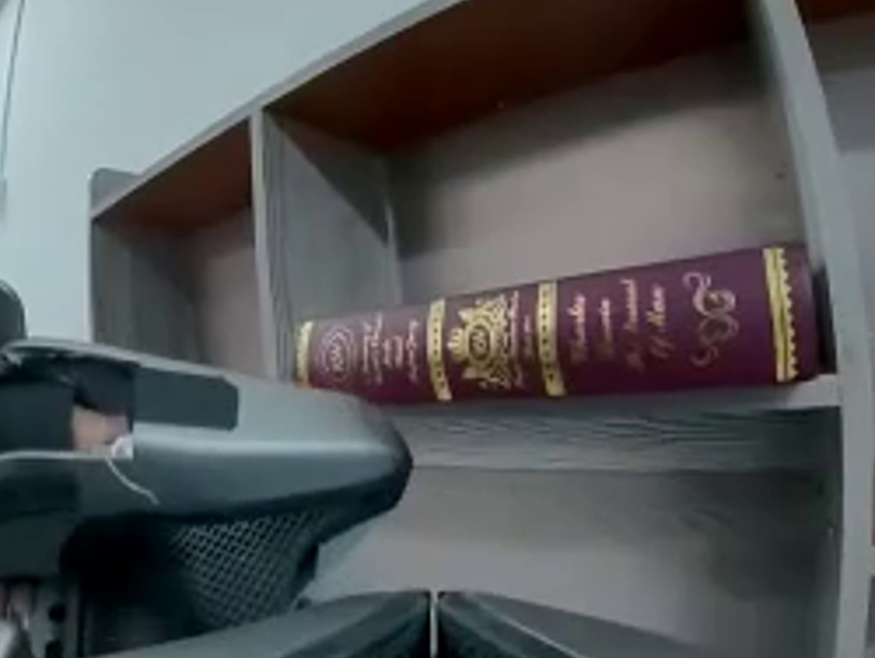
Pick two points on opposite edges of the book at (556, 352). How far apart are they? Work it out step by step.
Actual span ~ 4.0 cm
Edges: (550, 280), (560, 392)
Span in the image = sqrt((560 - 550)**2 + (392 - 280)**2) = 112 px
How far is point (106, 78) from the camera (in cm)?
78.1
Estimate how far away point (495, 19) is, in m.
0.26
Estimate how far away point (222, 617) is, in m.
0.11
